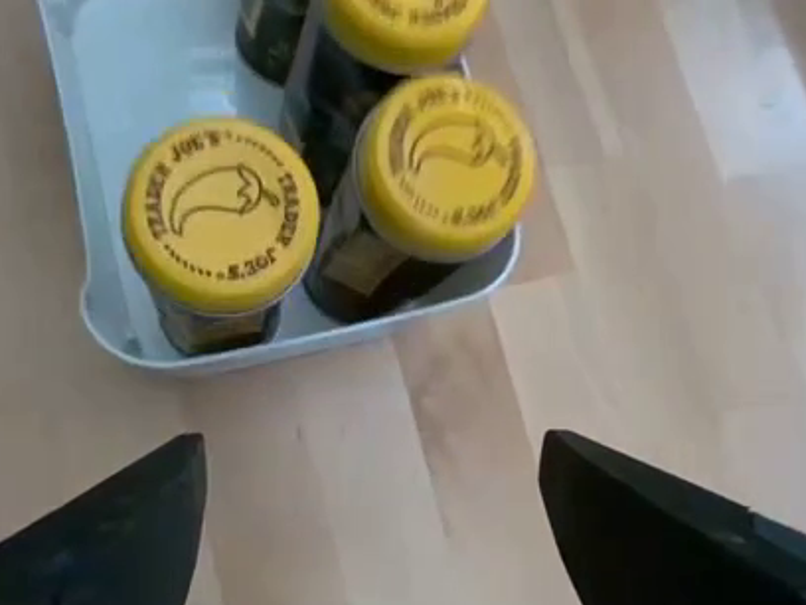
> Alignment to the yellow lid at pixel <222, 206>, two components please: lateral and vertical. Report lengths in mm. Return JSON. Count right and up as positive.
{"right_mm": -34, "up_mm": 34}
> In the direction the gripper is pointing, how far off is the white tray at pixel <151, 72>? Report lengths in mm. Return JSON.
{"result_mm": 209}
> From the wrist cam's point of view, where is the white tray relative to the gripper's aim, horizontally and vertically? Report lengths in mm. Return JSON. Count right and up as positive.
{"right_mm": -83, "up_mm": 73}
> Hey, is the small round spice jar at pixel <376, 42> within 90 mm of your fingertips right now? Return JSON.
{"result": false}
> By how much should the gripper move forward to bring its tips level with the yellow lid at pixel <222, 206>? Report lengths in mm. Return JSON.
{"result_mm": 67}
